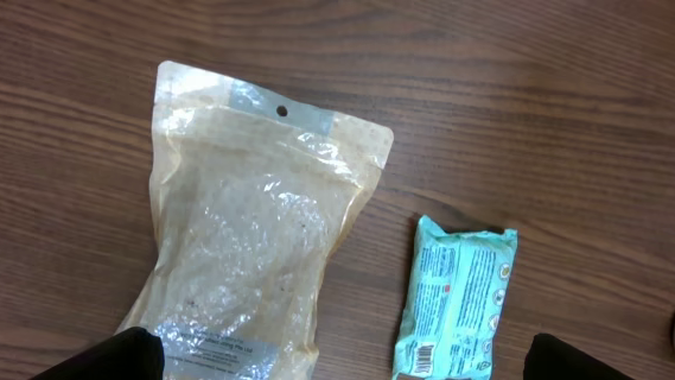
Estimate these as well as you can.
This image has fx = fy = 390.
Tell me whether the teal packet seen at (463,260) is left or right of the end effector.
I'd say right.
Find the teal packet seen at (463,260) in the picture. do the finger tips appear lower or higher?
In the picture, the finger tips appear lower than the teal packet seen at (463,260).
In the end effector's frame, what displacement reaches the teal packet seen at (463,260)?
You'd move 3.5 inches right, 3.1 inches down and 6.4 inches forward.
